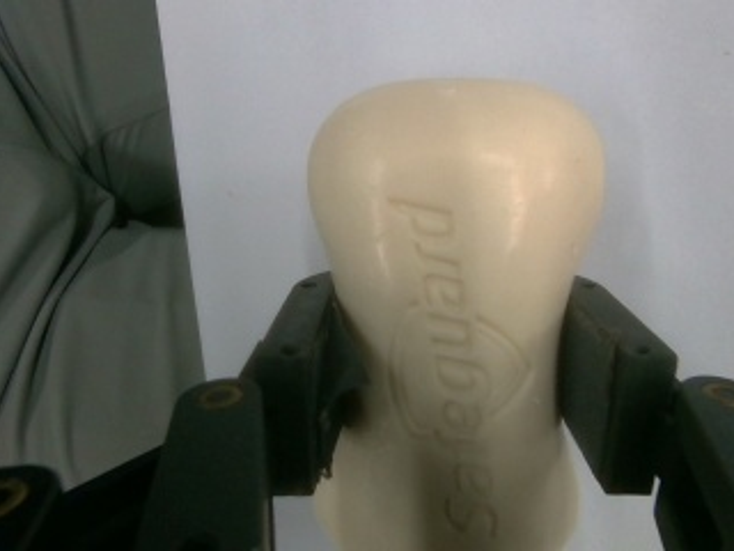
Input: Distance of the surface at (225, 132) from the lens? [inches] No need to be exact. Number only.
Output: 5
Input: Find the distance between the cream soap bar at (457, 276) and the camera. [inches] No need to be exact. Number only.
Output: 3
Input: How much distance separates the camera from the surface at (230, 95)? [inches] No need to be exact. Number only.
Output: 5
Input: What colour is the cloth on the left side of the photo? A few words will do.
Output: Dark greyish green
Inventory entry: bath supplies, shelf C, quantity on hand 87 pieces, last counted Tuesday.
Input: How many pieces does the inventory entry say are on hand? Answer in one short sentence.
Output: The entry lists 87 pieces on hand.
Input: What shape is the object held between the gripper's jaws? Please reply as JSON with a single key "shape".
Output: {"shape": "hourglass-like, with rounded ends and a narrower middle"}
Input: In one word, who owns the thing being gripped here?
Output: Unknown
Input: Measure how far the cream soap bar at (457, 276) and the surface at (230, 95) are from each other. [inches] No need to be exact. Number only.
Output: 3
